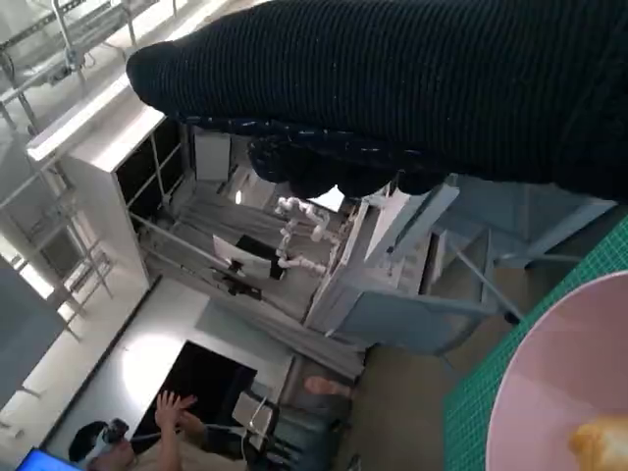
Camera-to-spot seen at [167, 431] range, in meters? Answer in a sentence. The camera sees the spot seen at [167, 431] at a depth of 1.332 m.
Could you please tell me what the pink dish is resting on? The pink dish is resting on a green mat with a grid pattern.
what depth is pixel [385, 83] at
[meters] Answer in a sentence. The depth of pixel [385, 83] is 0.071 m.
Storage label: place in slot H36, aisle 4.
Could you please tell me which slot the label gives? The label gives slot H36.
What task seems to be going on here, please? Possibly handling food on a plate
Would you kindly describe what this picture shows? A tilted view of a lab-like room shows a black ribbed glove or gripper part across the top, a pink dish holding a yellowish item on a green mat, white robot arms in the background, and someone with raised hands at the lower left.
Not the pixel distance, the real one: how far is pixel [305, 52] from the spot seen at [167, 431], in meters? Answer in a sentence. The segment joining pixel [305, 52] and the spot seen at [167, 431] has a length of 1.523 m.
